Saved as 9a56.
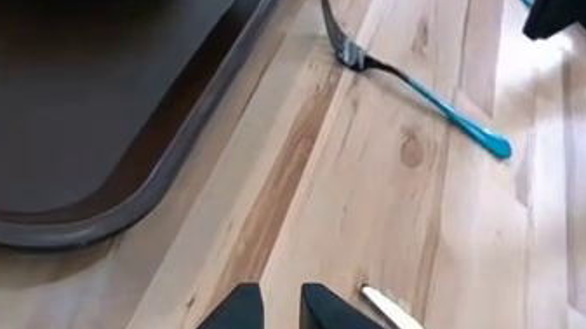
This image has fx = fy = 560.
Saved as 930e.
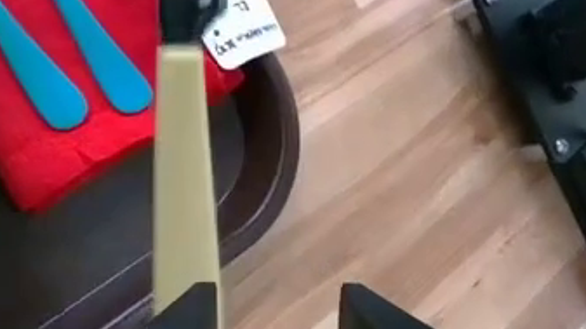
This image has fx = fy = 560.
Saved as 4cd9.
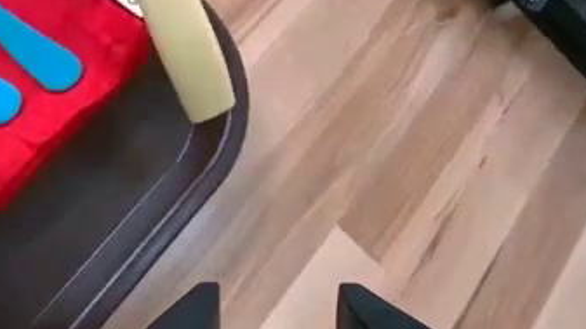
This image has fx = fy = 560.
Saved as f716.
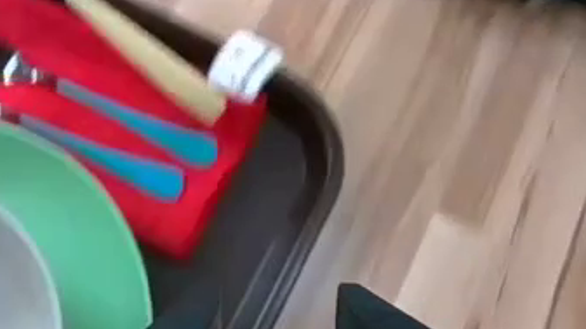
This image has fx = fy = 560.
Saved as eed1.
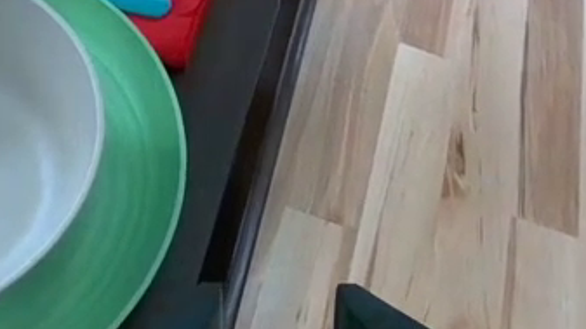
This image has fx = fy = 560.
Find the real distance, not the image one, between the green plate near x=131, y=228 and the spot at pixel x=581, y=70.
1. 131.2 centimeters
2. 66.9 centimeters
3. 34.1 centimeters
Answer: 3
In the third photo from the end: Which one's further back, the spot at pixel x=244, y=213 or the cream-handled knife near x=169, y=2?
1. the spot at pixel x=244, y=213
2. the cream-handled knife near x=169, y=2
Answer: 1
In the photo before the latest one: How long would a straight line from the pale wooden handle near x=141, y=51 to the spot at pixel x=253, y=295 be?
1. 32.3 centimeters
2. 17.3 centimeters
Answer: 2
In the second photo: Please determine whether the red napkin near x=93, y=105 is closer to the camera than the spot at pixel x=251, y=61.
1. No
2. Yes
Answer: 2
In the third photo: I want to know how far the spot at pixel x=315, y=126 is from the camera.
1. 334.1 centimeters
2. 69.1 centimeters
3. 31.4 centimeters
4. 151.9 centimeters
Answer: 3
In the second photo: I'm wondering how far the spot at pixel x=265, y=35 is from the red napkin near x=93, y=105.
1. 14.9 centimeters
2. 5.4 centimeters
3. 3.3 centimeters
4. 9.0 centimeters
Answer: 4
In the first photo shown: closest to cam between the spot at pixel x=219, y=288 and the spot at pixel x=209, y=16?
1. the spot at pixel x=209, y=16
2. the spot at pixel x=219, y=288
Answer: 2
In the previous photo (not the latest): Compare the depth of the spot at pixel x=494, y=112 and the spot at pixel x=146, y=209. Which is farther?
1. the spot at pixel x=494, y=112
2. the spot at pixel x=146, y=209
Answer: 1
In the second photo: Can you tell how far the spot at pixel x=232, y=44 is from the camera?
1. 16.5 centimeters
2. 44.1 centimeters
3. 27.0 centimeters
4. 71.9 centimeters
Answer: 3
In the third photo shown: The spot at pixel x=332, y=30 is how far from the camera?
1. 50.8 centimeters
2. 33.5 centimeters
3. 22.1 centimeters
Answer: 2
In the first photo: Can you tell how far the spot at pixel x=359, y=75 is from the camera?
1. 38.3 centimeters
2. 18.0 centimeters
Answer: 1
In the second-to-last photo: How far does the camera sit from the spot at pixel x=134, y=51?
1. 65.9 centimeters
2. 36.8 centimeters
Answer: 2
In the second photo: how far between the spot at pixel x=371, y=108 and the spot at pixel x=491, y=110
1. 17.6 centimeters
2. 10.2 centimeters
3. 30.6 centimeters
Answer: 2
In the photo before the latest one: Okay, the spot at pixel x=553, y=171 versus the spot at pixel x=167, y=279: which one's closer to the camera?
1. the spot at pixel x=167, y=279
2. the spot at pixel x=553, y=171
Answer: 1
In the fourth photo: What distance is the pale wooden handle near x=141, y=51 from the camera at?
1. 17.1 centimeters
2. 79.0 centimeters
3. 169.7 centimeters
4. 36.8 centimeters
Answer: 4
